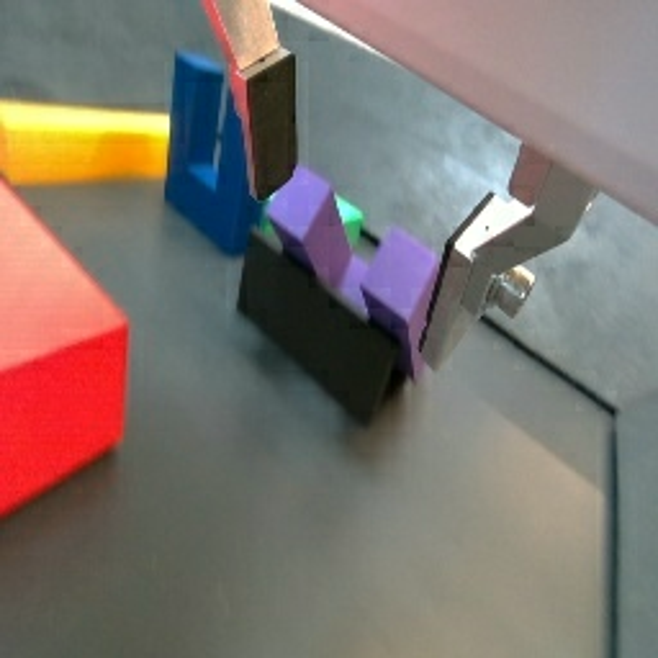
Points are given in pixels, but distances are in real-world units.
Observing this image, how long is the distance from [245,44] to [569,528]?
0.268 metres

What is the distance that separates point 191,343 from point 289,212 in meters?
0.089

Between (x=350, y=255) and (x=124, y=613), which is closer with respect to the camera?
(x=124, y=613)

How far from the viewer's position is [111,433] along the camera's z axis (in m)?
0.178

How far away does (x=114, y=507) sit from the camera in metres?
0.167

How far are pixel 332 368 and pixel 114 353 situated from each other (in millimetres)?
133

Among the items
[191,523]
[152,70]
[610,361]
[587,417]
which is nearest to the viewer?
[191,523]

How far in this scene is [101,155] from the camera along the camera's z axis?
36.4 cm

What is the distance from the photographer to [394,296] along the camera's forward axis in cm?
20.4

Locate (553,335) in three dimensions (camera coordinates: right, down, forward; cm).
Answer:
(23.4, 0.3, 40.3)

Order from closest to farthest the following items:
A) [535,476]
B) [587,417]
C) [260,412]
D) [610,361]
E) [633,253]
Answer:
[260,412]
[535,476]
[587,417]
[610,361]
[633,253]

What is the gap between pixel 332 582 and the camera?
0.175 meters

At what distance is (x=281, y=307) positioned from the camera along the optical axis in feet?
0.891

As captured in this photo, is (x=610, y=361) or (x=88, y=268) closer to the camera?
(x=88, y=268)

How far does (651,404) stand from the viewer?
347 mm

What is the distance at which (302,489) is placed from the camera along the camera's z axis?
0.205 metres

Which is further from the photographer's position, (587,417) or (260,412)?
(587,417)

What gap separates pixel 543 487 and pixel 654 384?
0.646 ft

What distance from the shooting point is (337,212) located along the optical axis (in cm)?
24.6

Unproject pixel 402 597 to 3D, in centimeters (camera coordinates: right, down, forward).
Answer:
(3.7, 9.0, 18.1)

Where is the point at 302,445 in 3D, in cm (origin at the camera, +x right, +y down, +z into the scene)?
(-1.1, 4.8, 22.5)

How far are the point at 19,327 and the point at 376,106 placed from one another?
0.490 m
